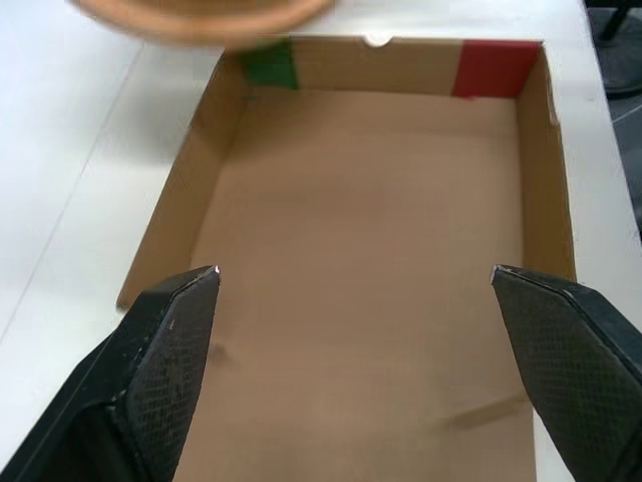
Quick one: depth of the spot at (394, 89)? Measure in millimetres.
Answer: The depth is 304 millimetres.
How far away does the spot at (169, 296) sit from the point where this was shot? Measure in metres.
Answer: Close to 0.072 metres.
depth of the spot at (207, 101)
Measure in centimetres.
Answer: It's roughly 27.1 centimetres from the lens.
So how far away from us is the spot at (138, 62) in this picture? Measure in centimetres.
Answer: It's roughly 37.4 centimetres from the lens.
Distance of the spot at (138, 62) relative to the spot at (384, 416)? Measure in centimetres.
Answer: I'd say 37.3 centimetres.
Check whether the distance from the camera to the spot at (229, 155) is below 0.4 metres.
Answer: yep
